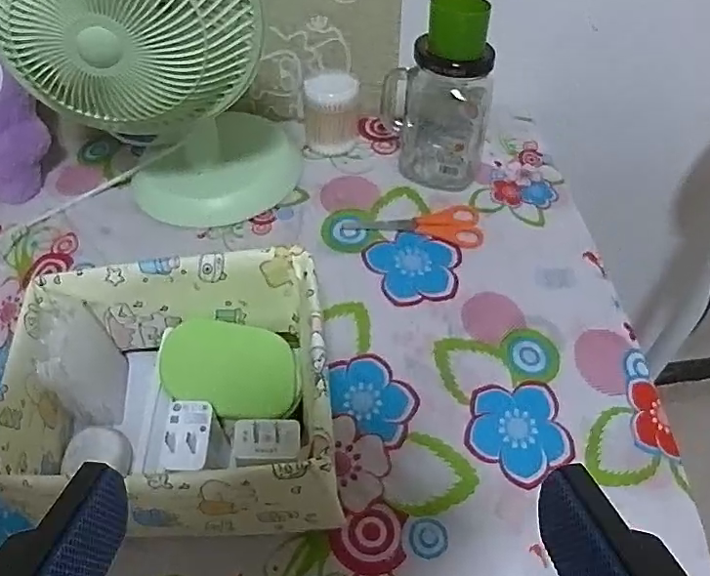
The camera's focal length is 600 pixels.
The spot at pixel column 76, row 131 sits 64.0 cm from the camera.
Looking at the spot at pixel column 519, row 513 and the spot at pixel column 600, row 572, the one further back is the spot at pixel column 519, row 513.
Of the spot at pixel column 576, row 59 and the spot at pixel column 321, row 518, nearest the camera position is the spot at pixel column 321, row 518.
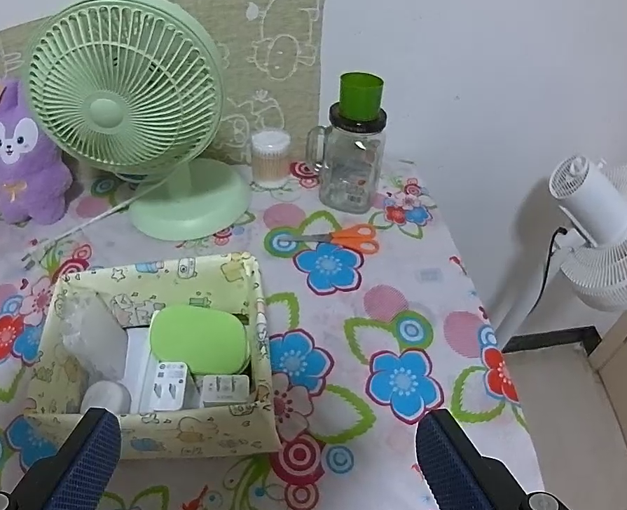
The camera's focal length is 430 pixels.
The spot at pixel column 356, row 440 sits 37.3 cm from the camera.
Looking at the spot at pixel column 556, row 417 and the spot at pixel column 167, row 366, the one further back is the spot at pixel column 556, row 417.
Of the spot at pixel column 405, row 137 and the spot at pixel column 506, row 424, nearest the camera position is the spot at pixel column 506, row 424.
